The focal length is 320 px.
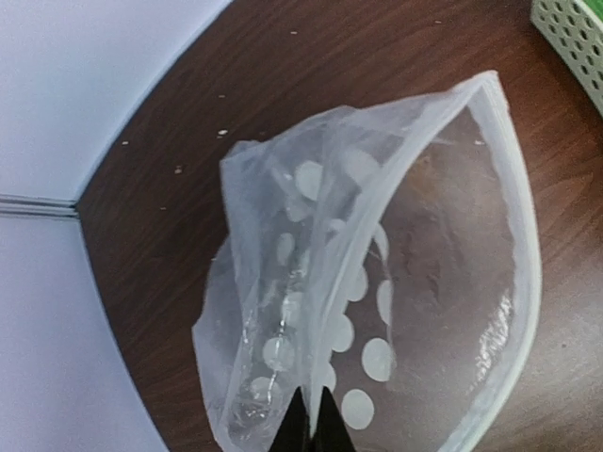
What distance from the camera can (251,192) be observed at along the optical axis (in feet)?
1.008

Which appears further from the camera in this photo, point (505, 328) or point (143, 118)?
point (143, 118)

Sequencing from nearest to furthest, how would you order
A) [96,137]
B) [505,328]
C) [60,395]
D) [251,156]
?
[505,328] < [251,156] < [60,395] < [96,137]

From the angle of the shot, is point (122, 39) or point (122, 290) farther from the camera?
point (122, 290)

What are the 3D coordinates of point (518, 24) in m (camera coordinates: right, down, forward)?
(0.192, -0.194, 0.203)

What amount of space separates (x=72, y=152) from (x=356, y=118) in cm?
49.1

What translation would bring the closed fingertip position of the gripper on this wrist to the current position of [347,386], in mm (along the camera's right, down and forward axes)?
(33, 84, 171)

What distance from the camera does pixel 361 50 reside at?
269 millimetres

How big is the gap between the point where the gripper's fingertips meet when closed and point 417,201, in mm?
191

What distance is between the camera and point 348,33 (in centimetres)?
27.5

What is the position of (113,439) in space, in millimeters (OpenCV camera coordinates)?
(-312, 324, 365)

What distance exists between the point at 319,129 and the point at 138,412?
503mm

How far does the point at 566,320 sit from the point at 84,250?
2.321 feet

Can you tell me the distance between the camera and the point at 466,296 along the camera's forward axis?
0.763 feet

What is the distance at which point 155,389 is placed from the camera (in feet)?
1.259

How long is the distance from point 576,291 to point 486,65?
0.666ft

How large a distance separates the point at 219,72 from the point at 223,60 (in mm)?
16

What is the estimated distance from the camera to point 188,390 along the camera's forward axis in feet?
1.157

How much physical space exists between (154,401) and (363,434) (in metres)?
0.315

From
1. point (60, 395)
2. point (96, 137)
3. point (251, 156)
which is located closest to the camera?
point (251, 156)

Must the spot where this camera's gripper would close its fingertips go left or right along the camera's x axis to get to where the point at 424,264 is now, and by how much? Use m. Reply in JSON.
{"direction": "right", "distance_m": 0.092}

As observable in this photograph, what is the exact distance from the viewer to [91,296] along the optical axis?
47.1cm

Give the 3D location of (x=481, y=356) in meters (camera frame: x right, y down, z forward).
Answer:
(0.143, 0.100, 0.223)

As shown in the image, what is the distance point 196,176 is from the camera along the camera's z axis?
351 millimetres

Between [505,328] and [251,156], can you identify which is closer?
[505,328]

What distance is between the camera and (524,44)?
202mm

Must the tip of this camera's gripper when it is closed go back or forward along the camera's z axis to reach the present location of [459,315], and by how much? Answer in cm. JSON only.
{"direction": "forward", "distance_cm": 14.0}
